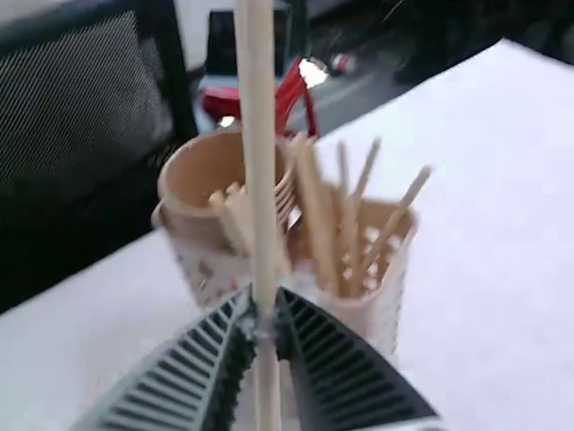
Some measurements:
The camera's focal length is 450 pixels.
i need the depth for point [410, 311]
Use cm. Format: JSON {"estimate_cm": 38.7}
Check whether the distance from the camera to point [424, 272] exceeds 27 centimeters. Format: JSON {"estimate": true}
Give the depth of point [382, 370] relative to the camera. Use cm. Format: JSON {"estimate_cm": 9.8}
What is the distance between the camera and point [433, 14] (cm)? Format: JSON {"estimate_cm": 174.6}
